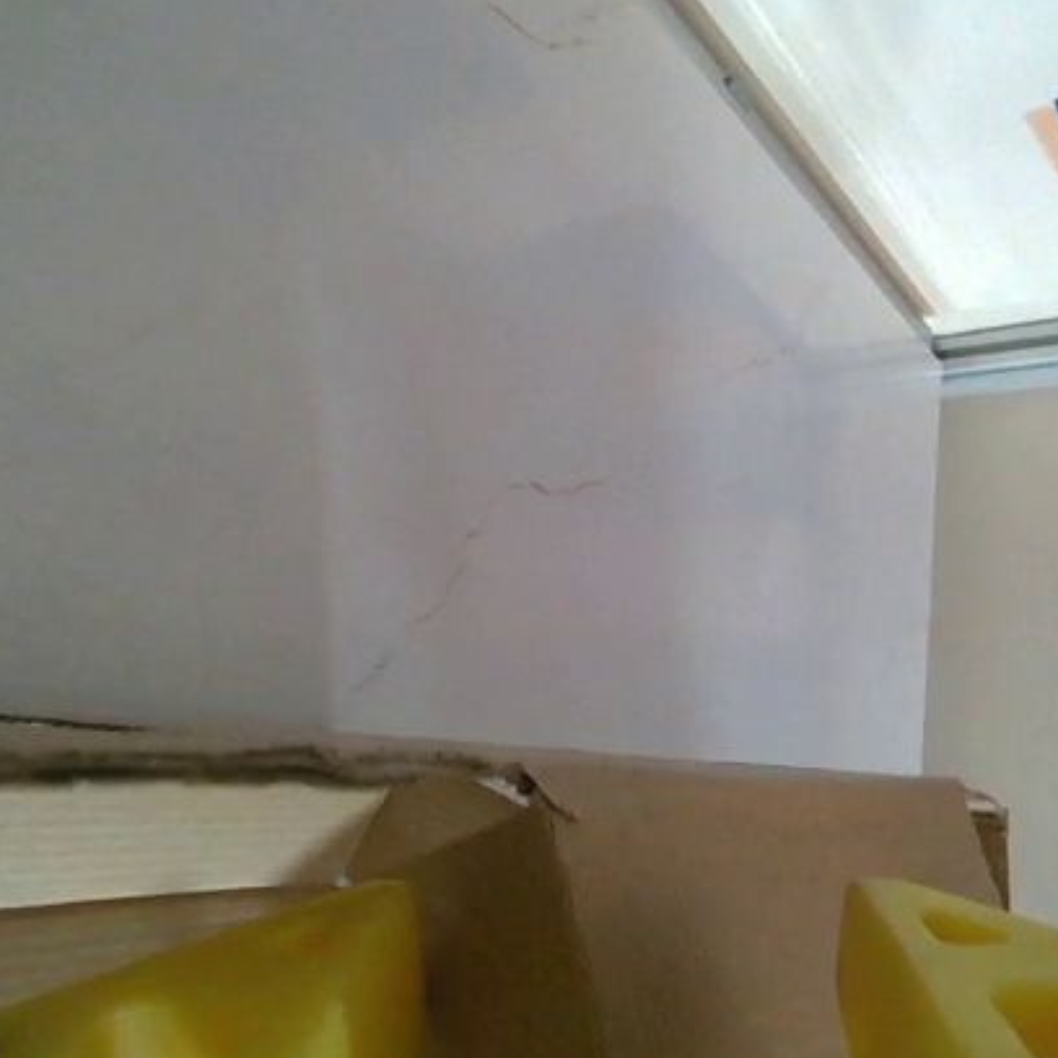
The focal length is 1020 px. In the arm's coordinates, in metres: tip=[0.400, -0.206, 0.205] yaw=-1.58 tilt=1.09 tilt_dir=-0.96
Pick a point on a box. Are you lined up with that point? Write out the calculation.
Box: at (631, 924)
Going straight down, the gripper lands at: (598, 927)
Offset right in the picture ≈ 0.005 m
Offset up in the picture ≈ -0.001 m
Picture right, in the arm's axes = (cos(yaw), sin(yaw)) = (cos(-1.58), sin(-1.58)) = (-0.009, -1.000)
Picture up, in the arm's axes = (-sin(yaw), cos(yaw)) = (1.000, -0.009)
Move = offset right * picture right + offset up * picture up = 0.005 * (-0.009, -1.000) + (-0.001) * (1.000, -0.009) = (-0.001, -0.005) m
Target = tip + move = (0.400, -0.206) + (-0.001, -0.005) = (0.399, -0.211) m
Distance to move = sqrt((-0.001)^2 + (-0.005)^2) = 0.005 m
Lined up (within 0.02 m)? 0.005 < 0.02, so yes
